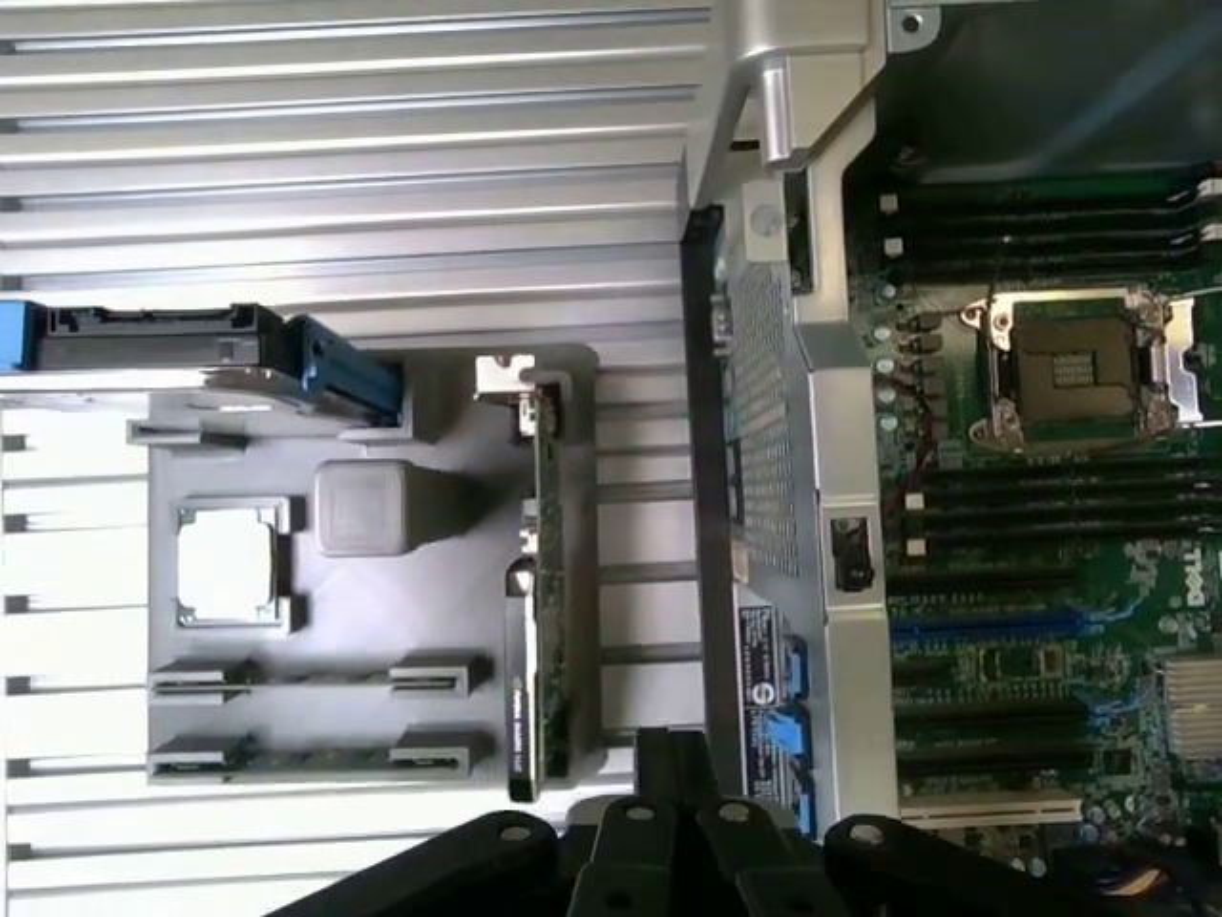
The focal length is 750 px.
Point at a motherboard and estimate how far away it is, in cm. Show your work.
Position in the image: (1037, 319)
Opposite edges: (1033, 181), (1069, 870)
Apparent size = √((1069 − 1033)² + (870 − 181)²) = 690 px
True size ≈ 31.8 cm
Distance = focal length × true size / apparent size = 750 × 31.8 / 690 = 34.6 cm
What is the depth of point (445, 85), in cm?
38.1
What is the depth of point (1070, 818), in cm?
32.9
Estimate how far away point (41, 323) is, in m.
0.216
